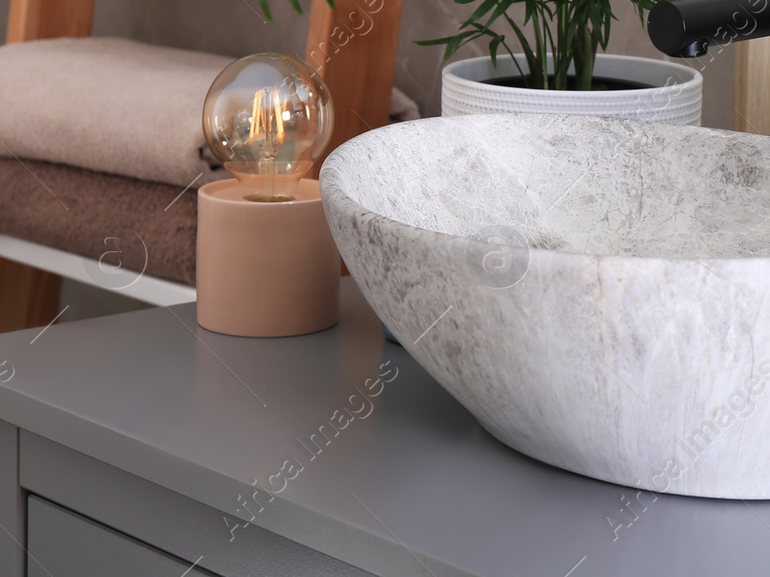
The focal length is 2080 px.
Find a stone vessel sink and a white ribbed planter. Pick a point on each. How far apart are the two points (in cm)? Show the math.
Stone vessel sink: pixel (677, 293), depth ≈ 98.9 cm
White ribbed planter: pixel (643, 102), depth ≈ 132.2 cm
Gap across the image ≈ 8.9 cm
Depth gap = 132.2 - 98.9 = 33.3 cm
Total distance = sqrt(gap across the image^2 + depth gap^2) = sqrt(8.9^2 + 33.3^2) = 34.5 cm
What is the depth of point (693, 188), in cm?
124.8
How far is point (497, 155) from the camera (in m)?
1.24
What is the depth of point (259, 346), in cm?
123.1
